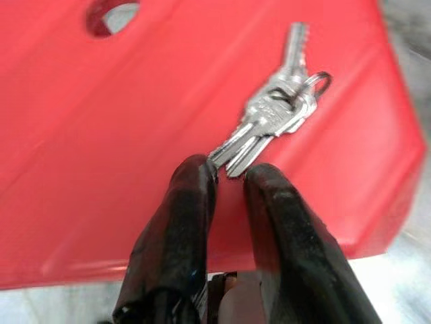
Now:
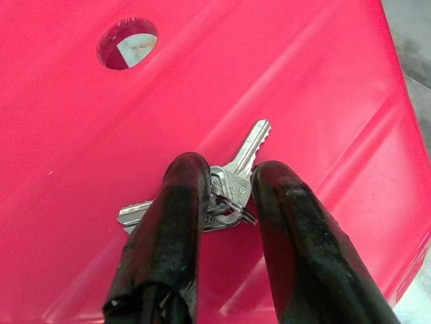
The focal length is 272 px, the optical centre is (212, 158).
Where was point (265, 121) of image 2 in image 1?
moved
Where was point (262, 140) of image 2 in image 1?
moved
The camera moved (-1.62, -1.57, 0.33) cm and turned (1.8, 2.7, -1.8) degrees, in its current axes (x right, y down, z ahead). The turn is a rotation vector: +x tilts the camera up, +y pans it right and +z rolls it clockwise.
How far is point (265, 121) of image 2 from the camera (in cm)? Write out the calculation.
In image 1: it moved, so can't triangulate
Estimated depth ≈ 11.3 cm
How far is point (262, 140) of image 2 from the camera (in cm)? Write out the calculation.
In image 1: it moved, so can't triangulate
Estimated depth ≈ 11.1 cm
